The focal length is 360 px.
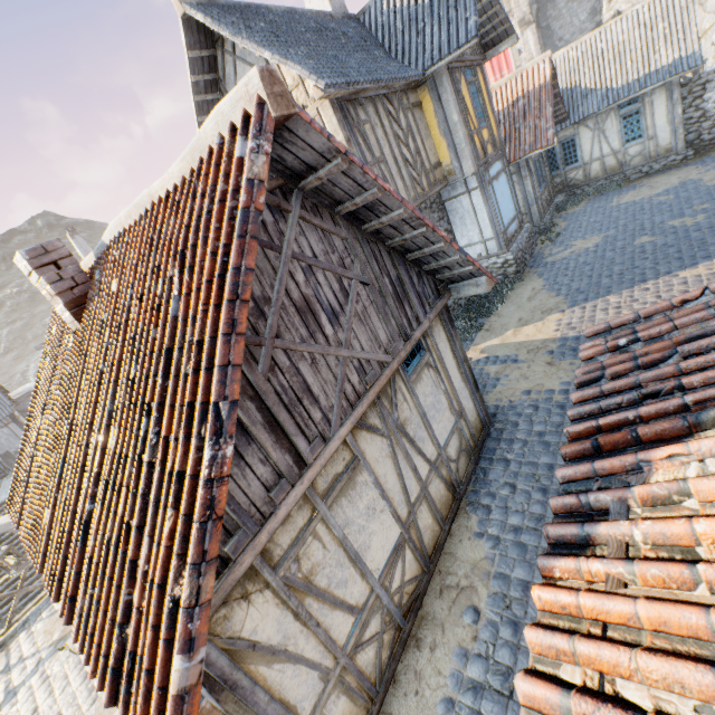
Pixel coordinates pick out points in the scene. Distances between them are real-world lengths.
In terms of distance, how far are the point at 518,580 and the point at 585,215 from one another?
53.0 ft

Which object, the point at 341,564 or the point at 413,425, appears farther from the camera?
the point at 413,425

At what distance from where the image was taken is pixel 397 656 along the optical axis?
445 cm

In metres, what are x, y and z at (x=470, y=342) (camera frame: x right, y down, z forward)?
(3.34, -0.44, 10.53)

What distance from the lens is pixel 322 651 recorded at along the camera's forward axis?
365cm

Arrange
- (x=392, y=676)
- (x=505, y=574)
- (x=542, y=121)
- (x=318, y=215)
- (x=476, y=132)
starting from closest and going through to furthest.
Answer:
(x=318, y=215), (x=392, y=676), (x=505, y=574), (x=476, y=132), (x=542, y=121)

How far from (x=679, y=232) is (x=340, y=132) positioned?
405 inches

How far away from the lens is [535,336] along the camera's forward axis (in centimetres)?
927

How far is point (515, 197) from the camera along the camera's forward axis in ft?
46.4

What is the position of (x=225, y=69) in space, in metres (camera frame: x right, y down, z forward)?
(-3.26, -7.08, 8.80)

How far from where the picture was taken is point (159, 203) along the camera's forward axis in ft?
12.4

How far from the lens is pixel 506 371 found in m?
8.58

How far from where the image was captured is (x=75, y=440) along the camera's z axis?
4.27 meters

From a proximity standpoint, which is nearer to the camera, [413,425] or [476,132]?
[413,425]

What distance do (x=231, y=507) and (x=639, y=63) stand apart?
22.5m

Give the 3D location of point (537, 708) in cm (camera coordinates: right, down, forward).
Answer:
(71, 138, 140)

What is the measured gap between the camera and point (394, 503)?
4.76 meters

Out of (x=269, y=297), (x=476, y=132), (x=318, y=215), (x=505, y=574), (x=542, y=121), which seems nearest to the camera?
(x=269, y=297)

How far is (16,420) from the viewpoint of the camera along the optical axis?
2333 centimetres

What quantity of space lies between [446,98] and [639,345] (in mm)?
11007

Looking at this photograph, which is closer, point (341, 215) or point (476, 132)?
point (341, 215)

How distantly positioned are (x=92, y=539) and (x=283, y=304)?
266 centimetres

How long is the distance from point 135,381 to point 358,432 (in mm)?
2398
